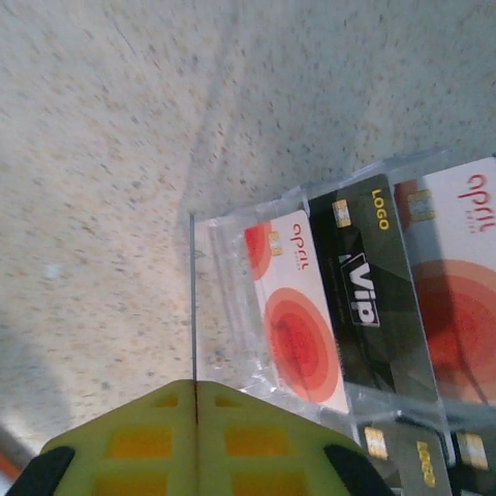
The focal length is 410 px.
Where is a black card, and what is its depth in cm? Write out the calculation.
Pixel: (366, 273)
Opposite edges: (346, 186), (392, 392)
Apparent span = √((392 − 346)² + (392 − 186)²) = 211 px
Real span ≈ 8.5 cm
Depth = focal length × real span ÷ apparent span = 410 × 8.5 ÷ 211 = 16.5 cm
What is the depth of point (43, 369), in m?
0.232
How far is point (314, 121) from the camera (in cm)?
24.5
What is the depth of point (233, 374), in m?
0.236
